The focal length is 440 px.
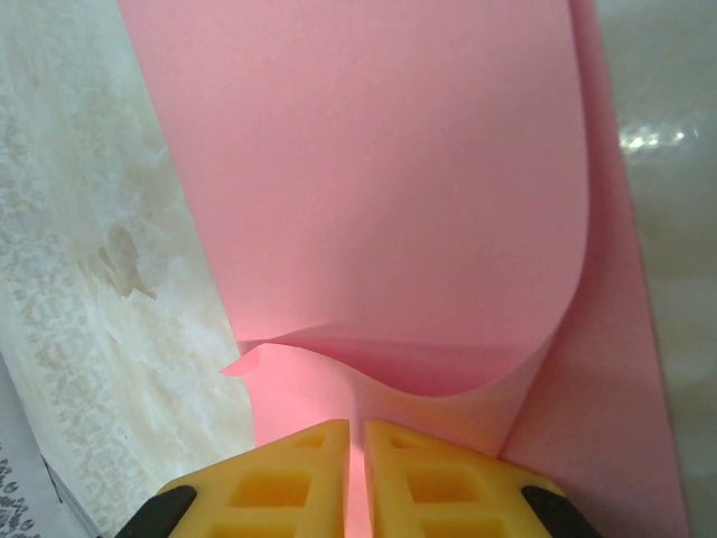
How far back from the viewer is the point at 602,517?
62mm

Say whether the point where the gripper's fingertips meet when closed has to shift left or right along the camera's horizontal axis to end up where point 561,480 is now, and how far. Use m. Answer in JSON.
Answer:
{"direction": "right", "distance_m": 0.030}

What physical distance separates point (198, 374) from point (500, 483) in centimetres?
10.8

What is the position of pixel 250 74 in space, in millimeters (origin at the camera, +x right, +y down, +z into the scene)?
(-21, -38, 84)

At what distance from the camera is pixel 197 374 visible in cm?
14.5

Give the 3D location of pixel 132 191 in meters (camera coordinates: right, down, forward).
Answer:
(-0.070, -0.026, 0.136)

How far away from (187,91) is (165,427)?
0.465 feet

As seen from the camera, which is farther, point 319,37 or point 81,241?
point 81,241

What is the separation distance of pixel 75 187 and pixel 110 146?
0.047 meters

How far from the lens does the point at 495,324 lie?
65 millimetres

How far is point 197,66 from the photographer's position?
0.308ft

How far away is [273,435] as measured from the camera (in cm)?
11.8

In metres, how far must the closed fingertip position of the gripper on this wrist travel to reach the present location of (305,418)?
0.018

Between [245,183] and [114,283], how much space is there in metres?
0.108

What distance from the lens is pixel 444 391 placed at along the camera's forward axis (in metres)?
0.075

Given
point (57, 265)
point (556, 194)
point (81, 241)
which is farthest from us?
point (57, 265)

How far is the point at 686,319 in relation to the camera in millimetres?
49

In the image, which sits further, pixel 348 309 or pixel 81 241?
pixel 81 241

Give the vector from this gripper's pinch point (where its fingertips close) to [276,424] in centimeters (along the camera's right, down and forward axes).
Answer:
(-2.2, 0.4, 2.3)

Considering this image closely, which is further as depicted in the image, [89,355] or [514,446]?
[89,355]

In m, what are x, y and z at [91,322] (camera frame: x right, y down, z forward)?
(-0.130, 0.023, 0.212)

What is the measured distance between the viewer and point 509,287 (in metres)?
0.062

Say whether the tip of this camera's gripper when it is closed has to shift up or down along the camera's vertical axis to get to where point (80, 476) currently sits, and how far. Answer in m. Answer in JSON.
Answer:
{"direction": "down", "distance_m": 0.147}

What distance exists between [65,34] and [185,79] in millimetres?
70

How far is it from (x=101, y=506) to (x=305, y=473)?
1.274ft

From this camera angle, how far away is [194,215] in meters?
0.114

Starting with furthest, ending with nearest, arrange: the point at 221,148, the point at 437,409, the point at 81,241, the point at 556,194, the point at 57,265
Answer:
the point at 57,265 → the point at 81,241 → the point at 221,148 → the point at 437,409 → the point at 556,194
